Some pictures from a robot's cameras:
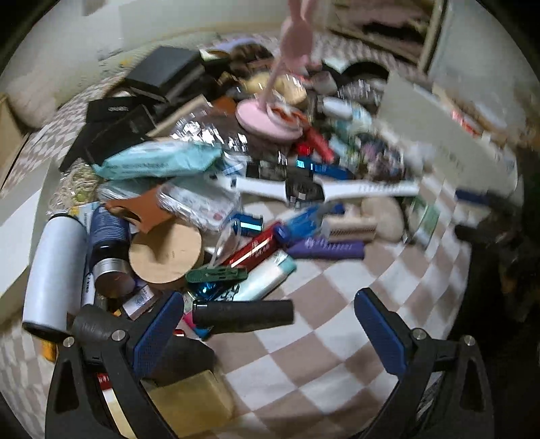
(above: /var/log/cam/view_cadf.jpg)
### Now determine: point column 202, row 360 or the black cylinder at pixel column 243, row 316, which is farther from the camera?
The black cylinder at pixel column 243, row 316

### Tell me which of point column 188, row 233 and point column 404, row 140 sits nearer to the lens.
Point column 188, row 233

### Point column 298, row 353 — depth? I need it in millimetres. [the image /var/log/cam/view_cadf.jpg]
137 millimetres

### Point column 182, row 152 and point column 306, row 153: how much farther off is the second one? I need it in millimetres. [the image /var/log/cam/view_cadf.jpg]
71 millimetres

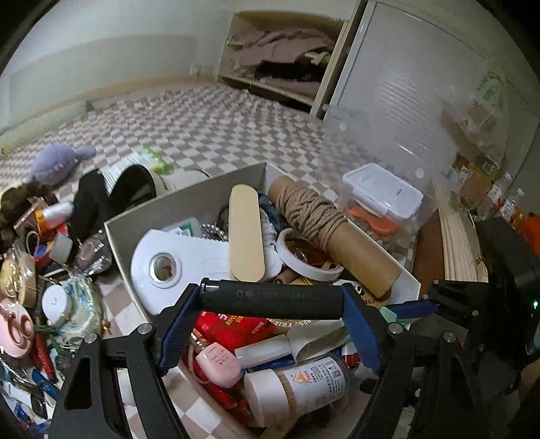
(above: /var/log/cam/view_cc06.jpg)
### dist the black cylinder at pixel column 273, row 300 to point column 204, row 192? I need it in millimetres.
203 millimetres

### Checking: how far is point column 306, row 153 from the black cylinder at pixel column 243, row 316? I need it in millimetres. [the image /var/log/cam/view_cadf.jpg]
209 millimetres

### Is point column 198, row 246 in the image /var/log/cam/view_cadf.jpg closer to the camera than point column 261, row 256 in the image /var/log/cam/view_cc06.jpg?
Yes

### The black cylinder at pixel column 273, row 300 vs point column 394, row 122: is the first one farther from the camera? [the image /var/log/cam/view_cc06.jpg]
No

